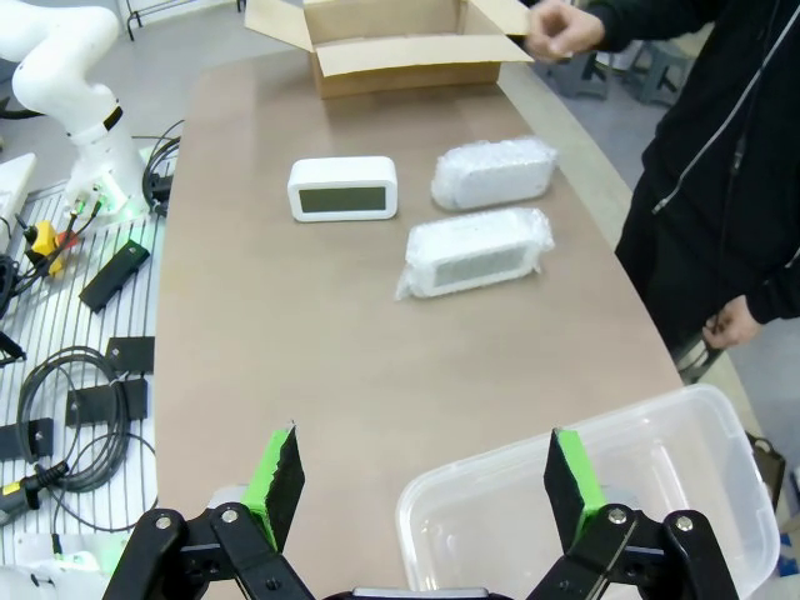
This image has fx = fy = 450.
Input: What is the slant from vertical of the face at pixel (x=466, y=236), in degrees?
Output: 89
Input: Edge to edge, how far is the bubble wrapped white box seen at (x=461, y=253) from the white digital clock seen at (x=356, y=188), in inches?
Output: 3
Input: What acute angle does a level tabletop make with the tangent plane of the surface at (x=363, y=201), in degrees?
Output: 90
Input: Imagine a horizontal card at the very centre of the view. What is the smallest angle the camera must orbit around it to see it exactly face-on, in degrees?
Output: 34
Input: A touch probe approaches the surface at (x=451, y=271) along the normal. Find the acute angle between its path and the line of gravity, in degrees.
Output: 89
